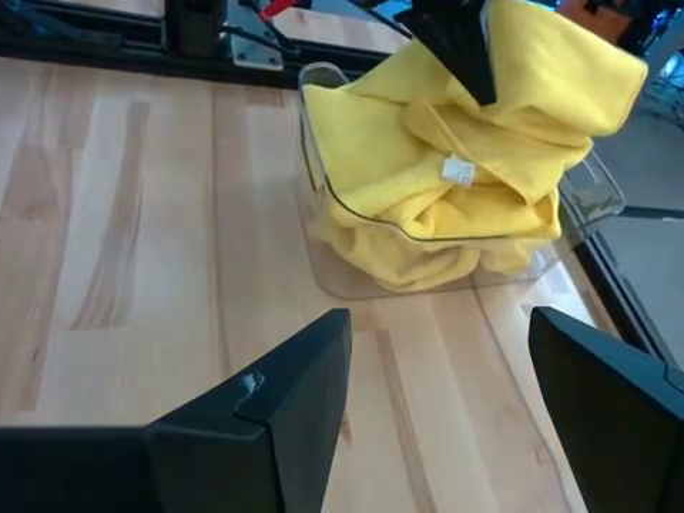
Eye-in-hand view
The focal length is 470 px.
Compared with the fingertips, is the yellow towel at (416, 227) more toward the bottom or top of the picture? top
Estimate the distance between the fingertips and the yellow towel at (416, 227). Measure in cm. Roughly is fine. 21
